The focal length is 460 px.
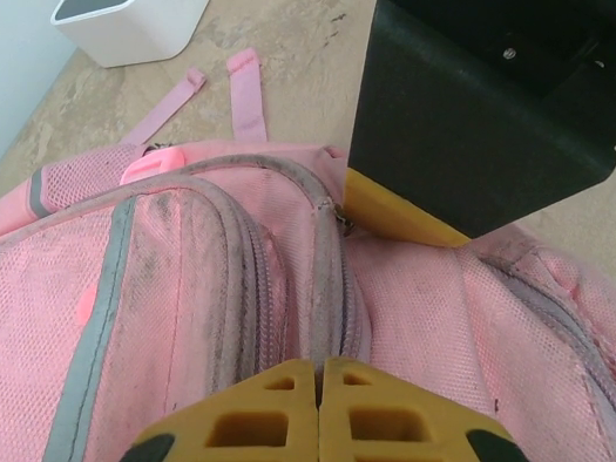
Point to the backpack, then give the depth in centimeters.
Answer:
(178, 285), 14.2 centimeters

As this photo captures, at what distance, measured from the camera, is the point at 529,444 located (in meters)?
0.113

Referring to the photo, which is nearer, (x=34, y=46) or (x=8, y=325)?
(x=8, y=325)

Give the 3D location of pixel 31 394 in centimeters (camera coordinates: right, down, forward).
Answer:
(-8.4, 4.9, 14.1)

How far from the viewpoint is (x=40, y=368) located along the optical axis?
0.472 ft

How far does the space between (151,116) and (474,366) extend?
1.114ft

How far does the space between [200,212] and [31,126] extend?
42.7 cm

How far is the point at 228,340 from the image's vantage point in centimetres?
12.5

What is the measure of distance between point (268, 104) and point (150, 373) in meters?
0.234

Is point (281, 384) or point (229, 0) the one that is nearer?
point (281, 384)

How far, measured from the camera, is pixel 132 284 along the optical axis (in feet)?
0.467

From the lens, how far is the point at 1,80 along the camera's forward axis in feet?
1.693

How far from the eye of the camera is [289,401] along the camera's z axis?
0.074 m

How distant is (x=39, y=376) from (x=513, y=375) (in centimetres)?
13.8

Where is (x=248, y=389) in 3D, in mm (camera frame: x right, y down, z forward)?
(-10, 27, 78)

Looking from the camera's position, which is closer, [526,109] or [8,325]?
[526,109]

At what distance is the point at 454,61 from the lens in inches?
3.04

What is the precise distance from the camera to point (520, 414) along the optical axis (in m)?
0.117
